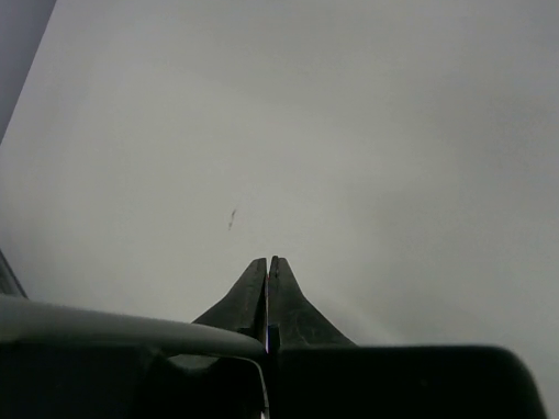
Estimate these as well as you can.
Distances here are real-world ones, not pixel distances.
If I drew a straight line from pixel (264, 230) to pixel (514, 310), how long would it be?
13.6 centimetres
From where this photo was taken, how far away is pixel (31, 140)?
49.9 centimetres
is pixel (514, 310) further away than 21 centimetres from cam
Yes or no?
No
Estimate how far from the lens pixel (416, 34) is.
21.6 centimetres
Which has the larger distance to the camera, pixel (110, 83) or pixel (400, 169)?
Pixel (110, 83)
